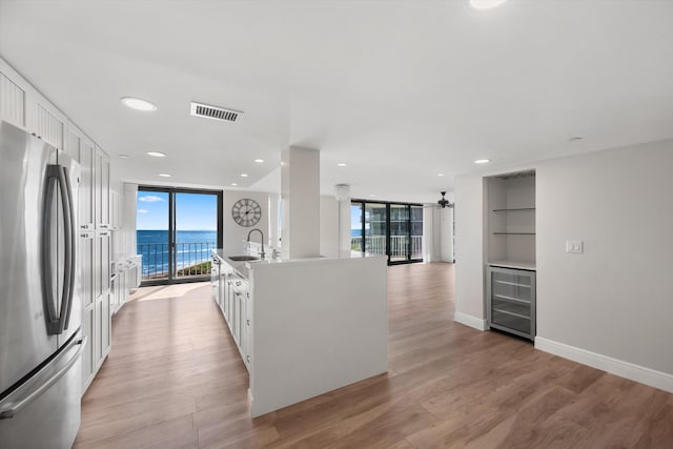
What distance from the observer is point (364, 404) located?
2.19 metres

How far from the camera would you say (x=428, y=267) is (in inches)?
351

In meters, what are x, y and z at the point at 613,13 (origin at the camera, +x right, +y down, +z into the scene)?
(1.01, -0.77, 1.02)

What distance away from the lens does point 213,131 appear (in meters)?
2.38

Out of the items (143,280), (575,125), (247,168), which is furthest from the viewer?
(143,280)

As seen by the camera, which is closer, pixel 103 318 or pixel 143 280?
pixel 103 318

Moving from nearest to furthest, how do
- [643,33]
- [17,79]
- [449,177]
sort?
[643,33]
[17,79]
[449,177]

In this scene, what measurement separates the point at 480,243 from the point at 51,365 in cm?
428

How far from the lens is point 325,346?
7.75ft

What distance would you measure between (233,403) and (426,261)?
28.9 ft

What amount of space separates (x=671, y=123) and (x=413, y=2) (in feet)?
8.16

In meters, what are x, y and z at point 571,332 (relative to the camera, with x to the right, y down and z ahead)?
(2.56, 1.18, 3.05)

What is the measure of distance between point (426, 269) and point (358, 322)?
6505mm

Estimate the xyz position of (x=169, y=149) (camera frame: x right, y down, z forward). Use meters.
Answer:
(-1.79, -0.80, 3.01)

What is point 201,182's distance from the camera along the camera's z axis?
17.6ft

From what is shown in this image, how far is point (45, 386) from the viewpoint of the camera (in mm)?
1234

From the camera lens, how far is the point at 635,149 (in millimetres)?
2633

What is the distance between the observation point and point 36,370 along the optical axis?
1.29 m

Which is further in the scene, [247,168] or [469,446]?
[247,168]

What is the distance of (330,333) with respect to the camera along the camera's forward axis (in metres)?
2.40

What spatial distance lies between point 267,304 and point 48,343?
1.17m

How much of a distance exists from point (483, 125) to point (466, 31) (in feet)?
4.11

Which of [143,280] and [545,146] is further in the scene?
[143,280]
